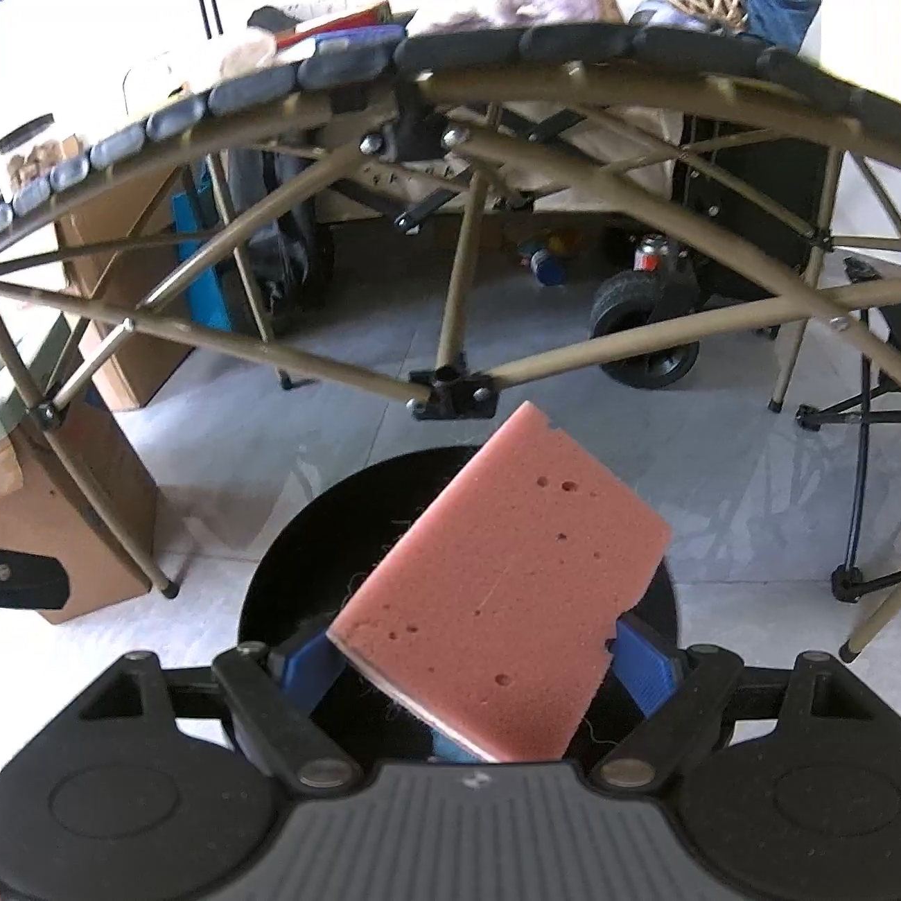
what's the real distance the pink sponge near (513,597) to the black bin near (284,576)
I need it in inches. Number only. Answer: 7.4
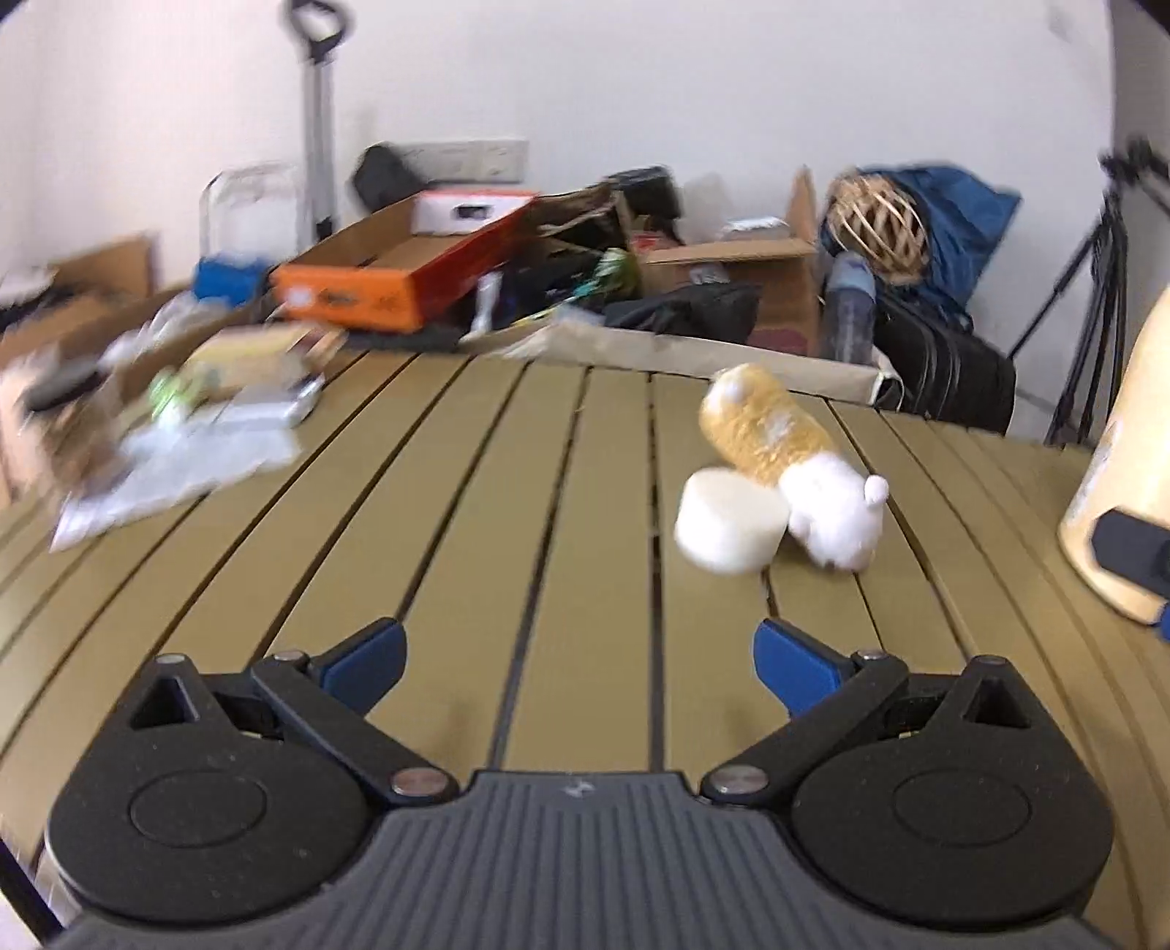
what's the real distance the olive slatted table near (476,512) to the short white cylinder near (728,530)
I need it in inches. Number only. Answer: 5.7
